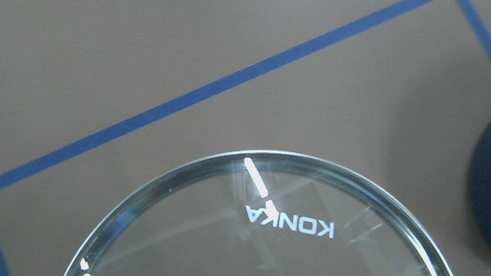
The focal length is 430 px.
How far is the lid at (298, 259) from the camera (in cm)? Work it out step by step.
Real size ≈ 17.0 cm
Edges: (73, 259), (443, 259)
Apparent size = 443 − 73 = 370 px
Depth = focal length × real size / apparent size = 430 × 17.0 / 370 = 19.8 cm
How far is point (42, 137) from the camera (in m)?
0.324
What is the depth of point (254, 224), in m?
0.212
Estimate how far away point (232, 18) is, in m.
0.336
